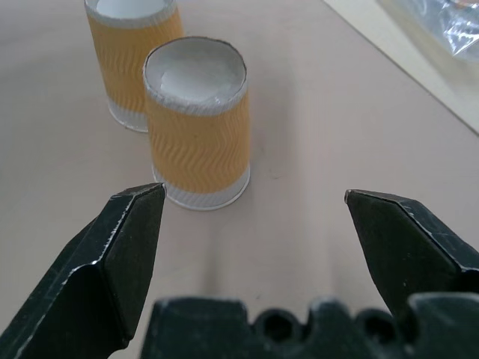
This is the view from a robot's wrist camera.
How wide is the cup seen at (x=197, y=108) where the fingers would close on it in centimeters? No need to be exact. approx. 6 centimeters
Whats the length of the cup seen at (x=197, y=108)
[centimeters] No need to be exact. approx. 11 centimeters
